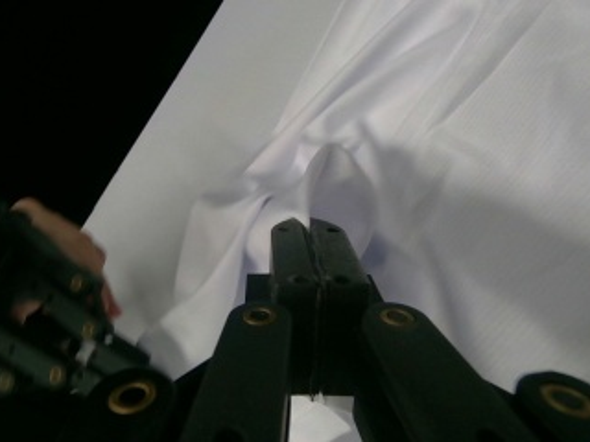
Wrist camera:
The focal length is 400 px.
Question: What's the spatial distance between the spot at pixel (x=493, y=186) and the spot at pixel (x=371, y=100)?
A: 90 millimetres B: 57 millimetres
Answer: A

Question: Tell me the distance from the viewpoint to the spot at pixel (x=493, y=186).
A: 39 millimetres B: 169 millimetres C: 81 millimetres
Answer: B

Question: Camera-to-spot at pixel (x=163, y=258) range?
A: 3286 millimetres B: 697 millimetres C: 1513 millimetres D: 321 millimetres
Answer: D

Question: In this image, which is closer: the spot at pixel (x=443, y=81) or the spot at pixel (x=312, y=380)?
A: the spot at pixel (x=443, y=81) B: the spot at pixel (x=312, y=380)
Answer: B

